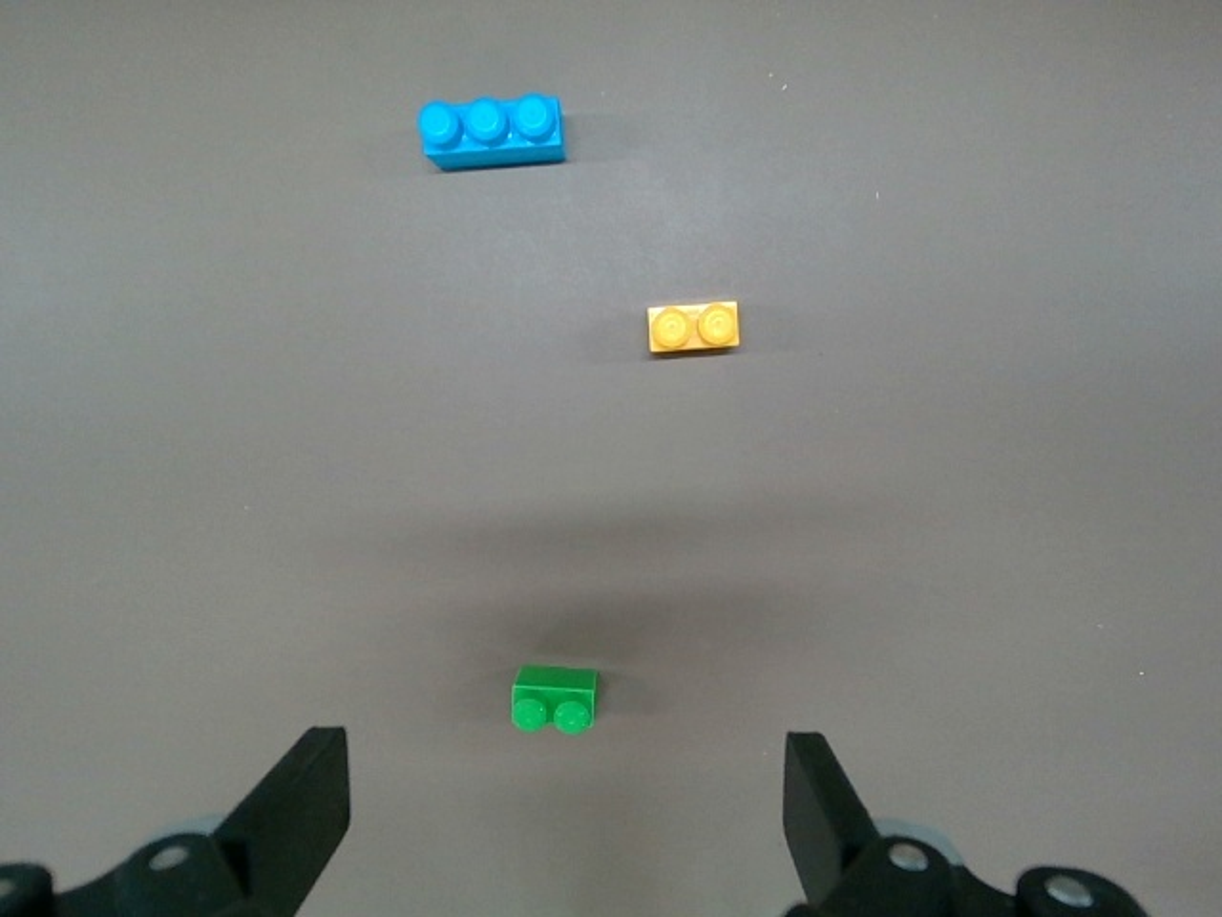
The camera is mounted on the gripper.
1. A graduated filter darkens the photo progressively toward its bottom edge. Which of the blue three-stud brick at (493,130) or the yellow block at (694,329) gets darkened more?
the yellow block
2. If the yellow block at (694,329) were packed so it is in the same image column as the blue three-stud brick at (493,130), would that mean pushing it right?
no
3. In this frame rotated by 180 degrees, is the yellow block at (694,329) to the left or right of the blue three-stud brick at (493,130)?
left
4. In standard image coordinates, where y grows downward, which of the blue three-stud brick at (493,130) or the green two-stud brick at (554,702) has the larger y value?
the green two-stud brick
